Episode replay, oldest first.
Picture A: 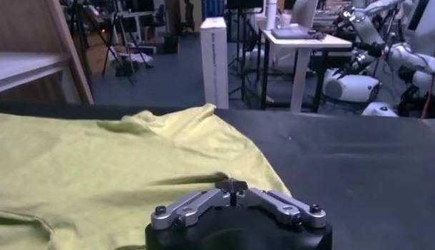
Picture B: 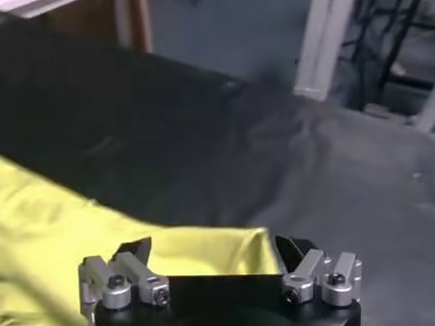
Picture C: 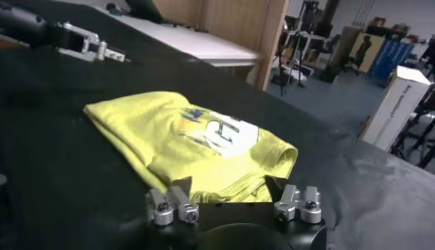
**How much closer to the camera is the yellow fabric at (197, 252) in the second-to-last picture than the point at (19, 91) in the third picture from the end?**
88cm

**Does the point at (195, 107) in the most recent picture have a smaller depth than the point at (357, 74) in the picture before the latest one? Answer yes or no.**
yes

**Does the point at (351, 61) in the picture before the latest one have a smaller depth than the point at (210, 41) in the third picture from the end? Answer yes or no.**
no

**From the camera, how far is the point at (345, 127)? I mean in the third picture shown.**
277cm

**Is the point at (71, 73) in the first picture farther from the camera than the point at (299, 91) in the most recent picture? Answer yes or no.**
no

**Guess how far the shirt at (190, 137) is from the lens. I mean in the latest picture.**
31cm

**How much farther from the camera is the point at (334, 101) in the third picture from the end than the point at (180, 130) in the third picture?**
212cm

